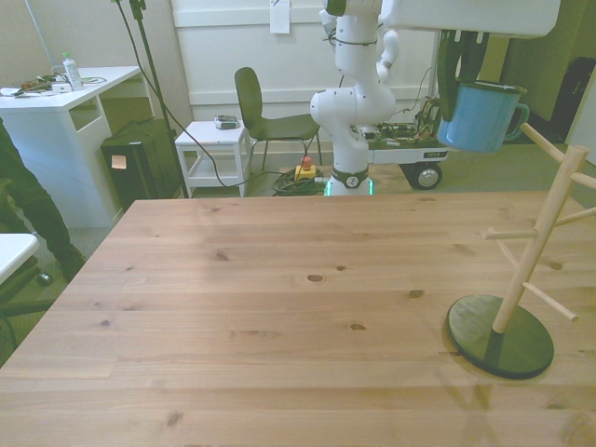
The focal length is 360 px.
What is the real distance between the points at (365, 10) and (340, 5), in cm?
6.3
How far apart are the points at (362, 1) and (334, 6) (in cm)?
6.1
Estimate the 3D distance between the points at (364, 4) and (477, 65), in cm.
47.4
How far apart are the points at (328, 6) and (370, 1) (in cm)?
9.2
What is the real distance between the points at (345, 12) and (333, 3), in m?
0.04
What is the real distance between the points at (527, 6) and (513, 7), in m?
0.02
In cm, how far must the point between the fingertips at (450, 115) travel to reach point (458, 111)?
1.3
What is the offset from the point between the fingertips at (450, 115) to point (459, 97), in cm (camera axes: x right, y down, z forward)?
0.4, -1.6, -1.7
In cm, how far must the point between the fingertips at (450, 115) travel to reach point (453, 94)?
2.8
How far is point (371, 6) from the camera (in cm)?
80.4
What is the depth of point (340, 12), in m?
0.82
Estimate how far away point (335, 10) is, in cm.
81.1
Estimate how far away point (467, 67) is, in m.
0.43
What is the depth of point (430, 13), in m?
0.40
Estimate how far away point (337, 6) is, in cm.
79.7
